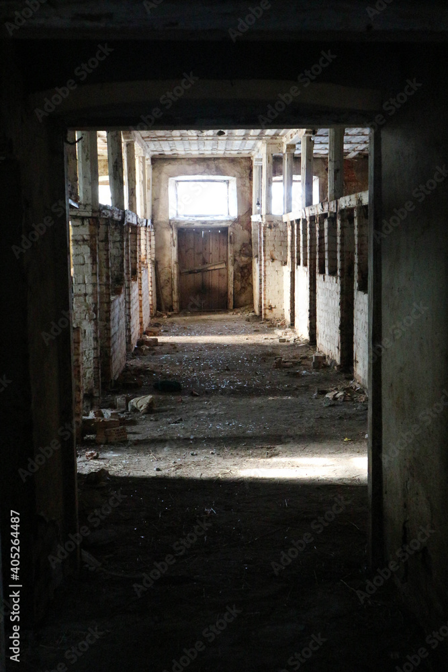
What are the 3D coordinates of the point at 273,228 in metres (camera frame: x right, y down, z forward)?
(1.42, -3.13, 17.55)

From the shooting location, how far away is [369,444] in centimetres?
394

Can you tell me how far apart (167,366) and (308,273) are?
13.7 feet

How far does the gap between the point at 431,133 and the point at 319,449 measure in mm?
4445

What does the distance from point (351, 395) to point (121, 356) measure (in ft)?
14.8

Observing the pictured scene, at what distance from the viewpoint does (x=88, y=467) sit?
245 inches

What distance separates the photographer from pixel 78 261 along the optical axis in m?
8.66

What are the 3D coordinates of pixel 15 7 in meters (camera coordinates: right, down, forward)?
(-0.73, -1.15, 2.12)

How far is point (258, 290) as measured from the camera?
1888 centimetres

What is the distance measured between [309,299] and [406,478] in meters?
10.4

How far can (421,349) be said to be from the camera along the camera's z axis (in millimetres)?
3115

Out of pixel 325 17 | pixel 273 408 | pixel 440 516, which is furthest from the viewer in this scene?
pixel 273 408

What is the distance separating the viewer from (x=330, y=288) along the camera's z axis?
11805 mm

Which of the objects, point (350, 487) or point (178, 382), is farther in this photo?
point (178, 382)

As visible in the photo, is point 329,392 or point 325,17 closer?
point 325,17

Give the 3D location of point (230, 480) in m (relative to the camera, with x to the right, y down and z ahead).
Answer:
(0.06, 1.38, 5.79)

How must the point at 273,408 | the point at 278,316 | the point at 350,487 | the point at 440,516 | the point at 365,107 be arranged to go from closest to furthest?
1. the point at 440,516
2. the point at 365,107
3. the point at 350,487
4. the point at 273,408
5. the point at 278,316

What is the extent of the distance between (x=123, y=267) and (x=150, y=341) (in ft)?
9.33

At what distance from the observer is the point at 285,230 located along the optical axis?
57.0 ft

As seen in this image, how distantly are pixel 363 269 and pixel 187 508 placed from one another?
5856 mm

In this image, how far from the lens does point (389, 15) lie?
222cm

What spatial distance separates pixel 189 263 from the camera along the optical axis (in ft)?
68.6

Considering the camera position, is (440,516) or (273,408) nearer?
(440,516)
